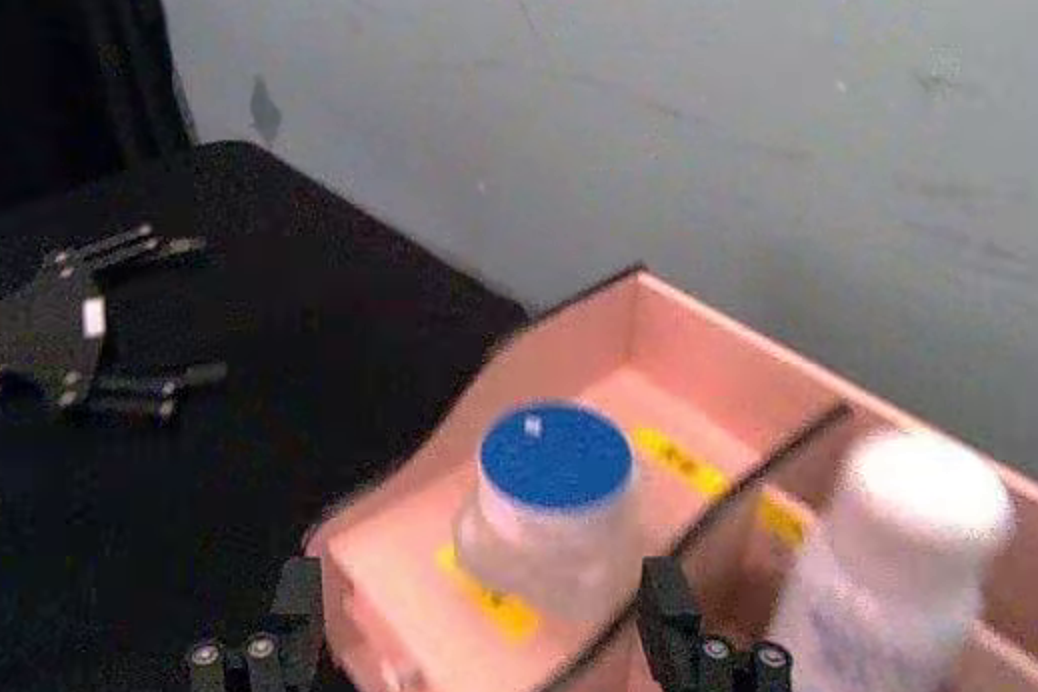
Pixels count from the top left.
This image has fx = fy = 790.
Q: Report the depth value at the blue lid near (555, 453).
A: 268 mm
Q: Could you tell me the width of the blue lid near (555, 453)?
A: 50 mm
